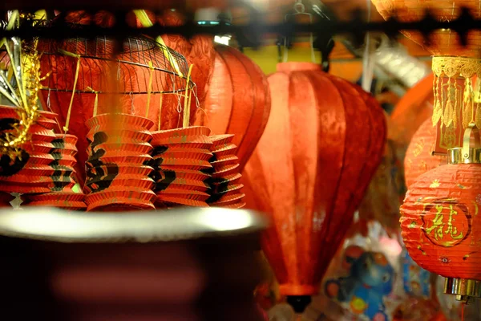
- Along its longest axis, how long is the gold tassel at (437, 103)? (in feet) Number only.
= 0.2
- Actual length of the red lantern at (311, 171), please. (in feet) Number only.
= 1.4
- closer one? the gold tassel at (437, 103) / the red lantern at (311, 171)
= gold tassel
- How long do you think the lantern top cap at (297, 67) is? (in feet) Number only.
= 0.3
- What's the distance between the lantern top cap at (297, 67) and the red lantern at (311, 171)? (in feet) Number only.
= 0.7
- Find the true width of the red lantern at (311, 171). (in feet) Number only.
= 0.7
